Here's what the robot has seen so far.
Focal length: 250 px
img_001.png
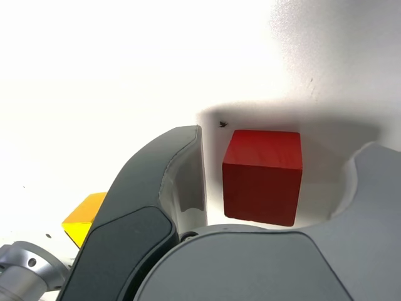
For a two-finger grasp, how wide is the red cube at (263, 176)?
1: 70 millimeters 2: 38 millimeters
2
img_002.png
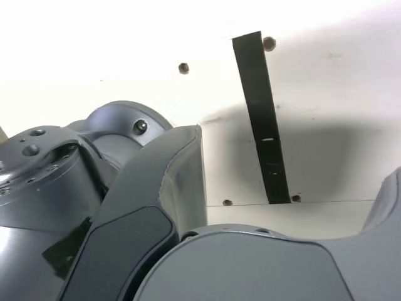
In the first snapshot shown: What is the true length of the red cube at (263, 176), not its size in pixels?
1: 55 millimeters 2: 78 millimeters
1
